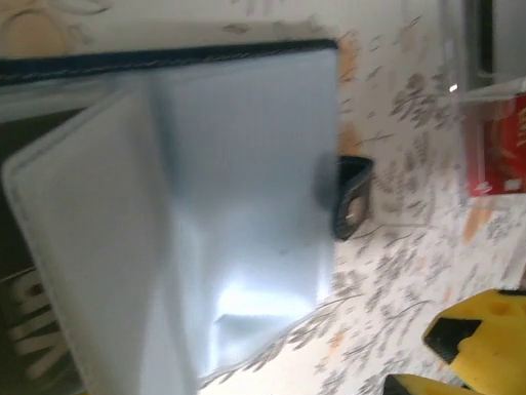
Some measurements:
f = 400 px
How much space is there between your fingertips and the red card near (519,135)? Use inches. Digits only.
9
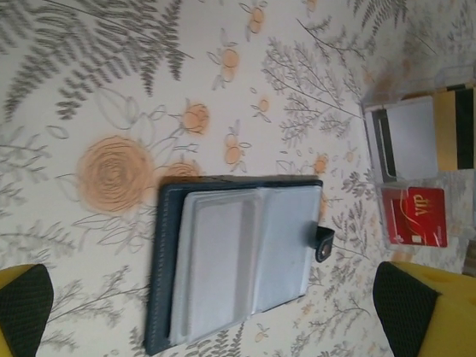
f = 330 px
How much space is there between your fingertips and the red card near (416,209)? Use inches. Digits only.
14
